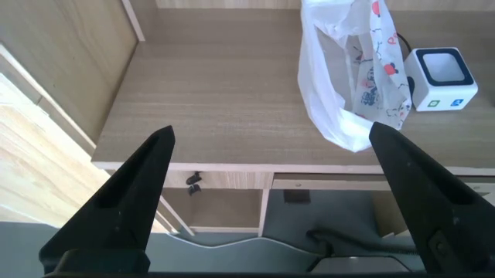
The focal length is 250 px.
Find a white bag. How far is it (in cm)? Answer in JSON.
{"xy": [351, 76], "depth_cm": 52.7}
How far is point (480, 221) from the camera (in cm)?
7.1
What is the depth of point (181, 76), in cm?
52.7
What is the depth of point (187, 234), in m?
1.045
